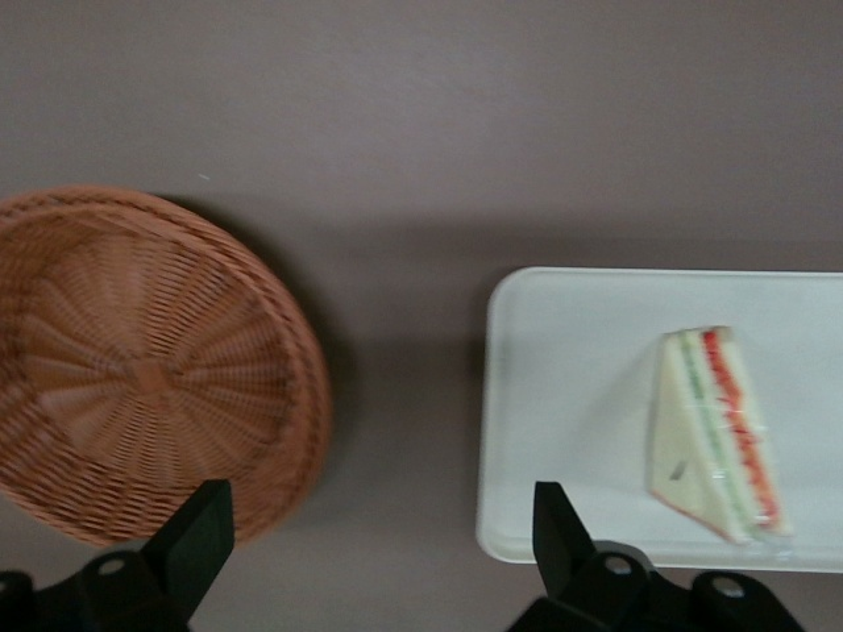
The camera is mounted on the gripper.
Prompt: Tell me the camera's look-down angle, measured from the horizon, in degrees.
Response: approx. 73°

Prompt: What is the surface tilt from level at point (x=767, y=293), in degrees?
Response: approx. 1°

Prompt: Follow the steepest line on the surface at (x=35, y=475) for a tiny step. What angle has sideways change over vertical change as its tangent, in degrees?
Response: approx. 32°

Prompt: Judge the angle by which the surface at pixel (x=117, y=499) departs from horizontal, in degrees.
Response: approx. 57°

